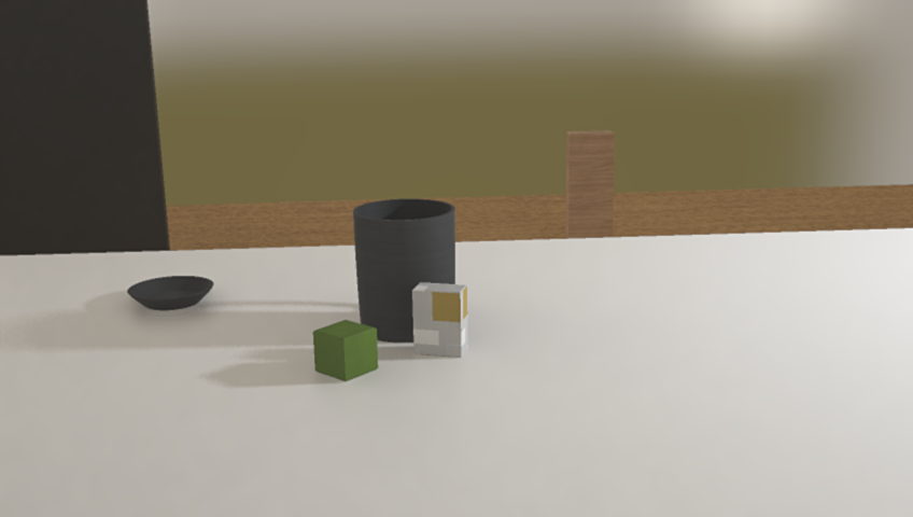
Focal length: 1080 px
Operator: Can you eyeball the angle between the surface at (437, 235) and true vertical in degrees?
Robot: 0
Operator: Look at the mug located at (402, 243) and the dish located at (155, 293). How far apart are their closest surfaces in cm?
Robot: 15
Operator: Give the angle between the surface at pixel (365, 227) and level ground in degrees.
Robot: 90
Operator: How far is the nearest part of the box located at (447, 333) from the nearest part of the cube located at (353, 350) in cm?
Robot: 4
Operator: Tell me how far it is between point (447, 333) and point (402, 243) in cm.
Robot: 7
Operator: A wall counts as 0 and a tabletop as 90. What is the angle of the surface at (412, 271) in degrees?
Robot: 1
